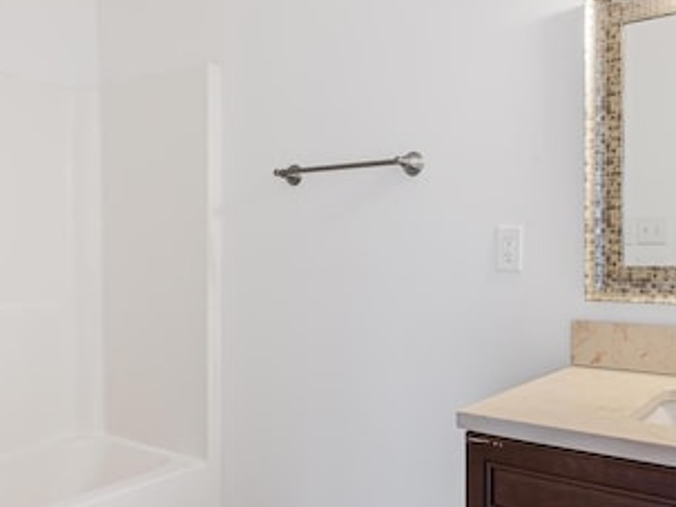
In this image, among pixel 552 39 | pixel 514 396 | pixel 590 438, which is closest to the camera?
pixel 590 438

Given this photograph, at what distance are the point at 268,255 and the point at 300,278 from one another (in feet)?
0.51

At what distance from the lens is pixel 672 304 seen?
1.42 metres

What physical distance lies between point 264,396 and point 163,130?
1027 mm

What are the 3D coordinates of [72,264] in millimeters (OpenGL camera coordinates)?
(-1024, -43, -2803)

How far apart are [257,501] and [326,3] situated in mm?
1606

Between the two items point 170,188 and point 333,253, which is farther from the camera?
point 170,188

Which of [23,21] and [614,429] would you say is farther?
[23,21]

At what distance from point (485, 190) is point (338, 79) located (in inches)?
23.9

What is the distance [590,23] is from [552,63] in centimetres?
12

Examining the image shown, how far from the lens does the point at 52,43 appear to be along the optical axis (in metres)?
2.74

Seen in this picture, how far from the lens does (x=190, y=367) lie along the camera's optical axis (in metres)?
2.45

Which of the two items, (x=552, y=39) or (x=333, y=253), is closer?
(x=552, y=39)

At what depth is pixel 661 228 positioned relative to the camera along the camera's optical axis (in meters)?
1.45

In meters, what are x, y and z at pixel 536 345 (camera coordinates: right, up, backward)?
(0.49, -0.22, -1.62)

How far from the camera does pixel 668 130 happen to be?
145 cm

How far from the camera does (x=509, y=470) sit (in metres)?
1.11

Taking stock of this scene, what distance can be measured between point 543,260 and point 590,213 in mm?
165

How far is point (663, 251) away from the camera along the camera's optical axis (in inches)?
57.1

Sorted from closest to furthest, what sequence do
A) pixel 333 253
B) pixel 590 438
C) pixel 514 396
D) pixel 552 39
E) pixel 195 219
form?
pixel 590 438
pixel 514 396
pixel 552 39
pixel 333 253
pixel 195 219

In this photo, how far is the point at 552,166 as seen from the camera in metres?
1.60

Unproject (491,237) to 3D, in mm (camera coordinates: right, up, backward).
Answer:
(400, 40, -1706)

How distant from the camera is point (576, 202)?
1560 mm
